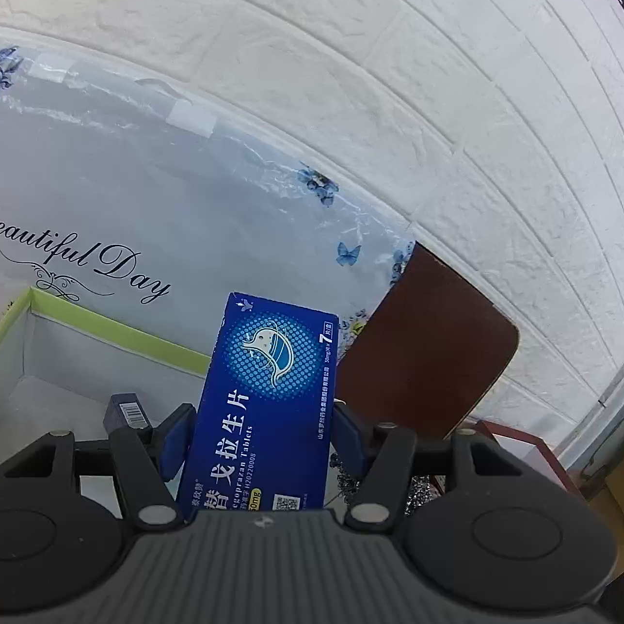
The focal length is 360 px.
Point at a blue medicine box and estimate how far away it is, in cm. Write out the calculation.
Position in the image: (268, 400)
Edges: (200, 401), (330, 430)
Size in pixels = sqrt((330 - 200)^2 + (430 - 401)^2) = 133 px
True size: about 5.2 cm
Distance = focal length * true size / size in pixels = 360 * 5.2 / 133 = 14.1 cm
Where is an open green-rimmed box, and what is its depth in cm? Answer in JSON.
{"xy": [112, 323], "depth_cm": 24.4}
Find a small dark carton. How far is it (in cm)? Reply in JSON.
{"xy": [126, 413], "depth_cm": 24.7}
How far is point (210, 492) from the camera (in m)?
0.12
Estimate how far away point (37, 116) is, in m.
0.17
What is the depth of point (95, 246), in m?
0.22
